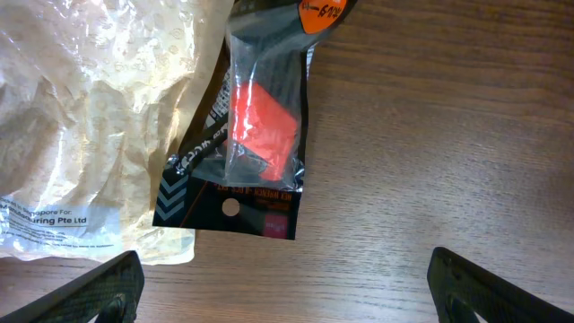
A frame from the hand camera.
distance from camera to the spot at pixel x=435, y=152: 16.7 cm
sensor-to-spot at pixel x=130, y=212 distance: 14.3 cm
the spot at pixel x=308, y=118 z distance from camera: 15.7 cm
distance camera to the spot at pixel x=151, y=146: 14.4 cm
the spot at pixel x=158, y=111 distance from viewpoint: 14.6 cm
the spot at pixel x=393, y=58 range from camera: 14.4 cm
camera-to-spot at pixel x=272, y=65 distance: 11.6 cm
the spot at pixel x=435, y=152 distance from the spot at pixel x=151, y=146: 15.5 cm
